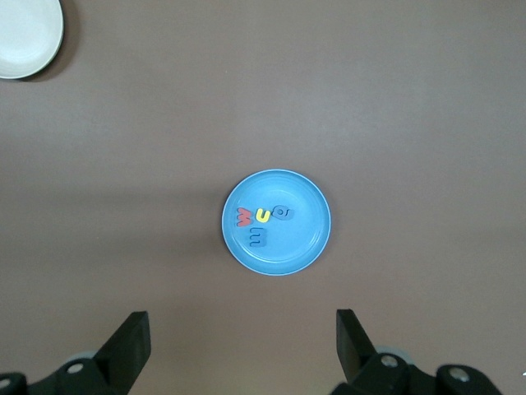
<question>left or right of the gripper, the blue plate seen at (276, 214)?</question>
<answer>Right.</answer>
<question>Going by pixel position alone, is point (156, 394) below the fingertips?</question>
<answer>Yes.</answer>
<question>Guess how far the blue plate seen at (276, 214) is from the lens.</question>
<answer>0.592 m.</answer>
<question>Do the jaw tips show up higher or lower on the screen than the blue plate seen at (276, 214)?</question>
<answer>Lower.</answer>
